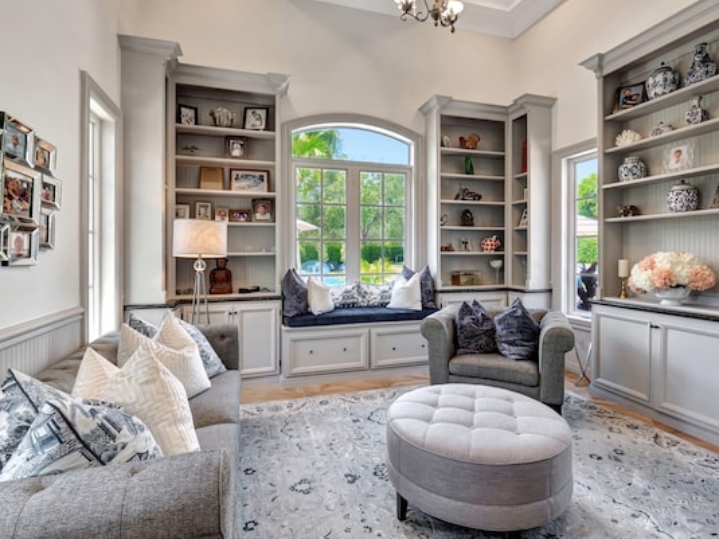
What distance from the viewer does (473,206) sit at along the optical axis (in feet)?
16.8

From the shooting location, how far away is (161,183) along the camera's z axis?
12.1 feet

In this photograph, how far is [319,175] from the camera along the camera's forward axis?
4715 mm

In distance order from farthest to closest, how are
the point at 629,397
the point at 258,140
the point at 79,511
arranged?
1. the point at 258,140
2. the point at 629,397
3. the point at 79,511

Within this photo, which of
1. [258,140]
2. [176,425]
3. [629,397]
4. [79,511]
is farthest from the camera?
[258,140]

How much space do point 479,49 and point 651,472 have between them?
4.68 m

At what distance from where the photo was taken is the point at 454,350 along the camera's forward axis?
334 cm

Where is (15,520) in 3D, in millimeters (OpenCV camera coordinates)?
(-672, 492, 877)

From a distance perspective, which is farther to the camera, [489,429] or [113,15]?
[113,15]

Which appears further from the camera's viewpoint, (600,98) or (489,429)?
(600,98)

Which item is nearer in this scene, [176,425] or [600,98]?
[176,425]

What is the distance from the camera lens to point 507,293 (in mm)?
4880

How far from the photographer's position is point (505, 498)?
1.66 m

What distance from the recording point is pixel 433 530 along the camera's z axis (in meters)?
1.88

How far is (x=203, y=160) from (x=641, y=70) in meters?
3.90

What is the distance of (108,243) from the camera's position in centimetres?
340

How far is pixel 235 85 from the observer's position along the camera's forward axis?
408 cm

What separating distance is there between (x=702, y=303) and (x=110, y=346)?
3.93 m

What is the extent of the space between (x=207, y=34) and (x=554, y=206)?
391 cm

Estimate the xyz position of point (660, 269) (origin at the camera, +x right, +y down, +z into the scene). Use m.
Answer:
(2.18, 0.00, 3.06)

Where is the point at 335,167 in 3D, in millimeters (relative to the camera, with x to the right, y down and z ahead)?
(-257, -1108, 4732)

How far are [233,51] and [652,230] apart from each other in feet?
13.7
